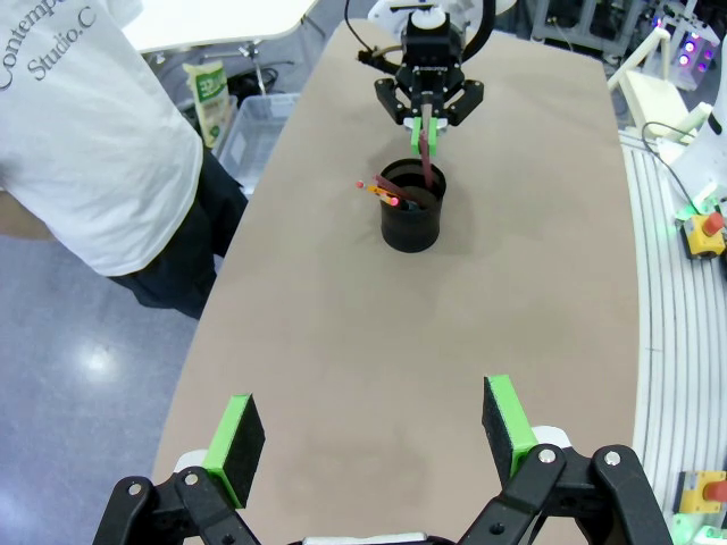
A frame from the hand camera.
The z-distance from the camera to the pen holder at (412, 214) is 472 mm.
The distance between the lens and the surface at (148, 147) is 602 mm.
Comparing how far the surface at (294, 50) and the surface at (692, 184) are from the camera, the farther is the surface at (294, 50).
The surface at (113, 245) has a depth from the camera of 646 mm.
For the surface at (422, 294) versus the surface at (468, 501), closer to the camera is the surface at (468, 501).
